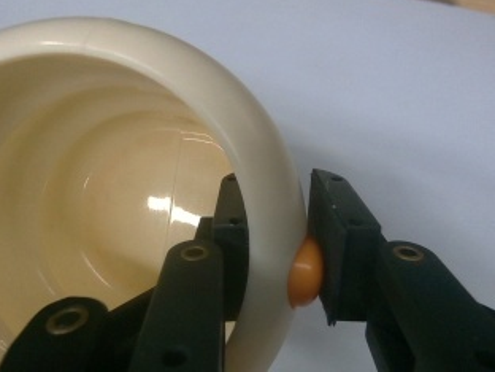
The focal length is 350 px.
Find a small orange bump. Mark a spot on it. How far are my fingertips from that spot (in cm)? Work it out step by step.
Where the fingertips would meet: pixel (274, 201), depth ≈ 11.2 cm
Small orange bump: pixel (305, 282), depth ≈ 7.8 cm
Ahead = object depth − fingertip depth = 7.8 − 11.2 = -3.4 cm
Right of the fingertips ≈ 0.4 cm
Down from the fingertips ≈ 1.6 cm
Distance = √(ahead² + right² + down²) = √((-3.4)² + 0.4² + 1.6²) = 3.8 cm
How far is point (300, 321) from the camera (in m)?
0.185
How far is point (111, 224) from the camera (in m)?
0.154
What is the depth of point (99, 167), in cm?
14.6
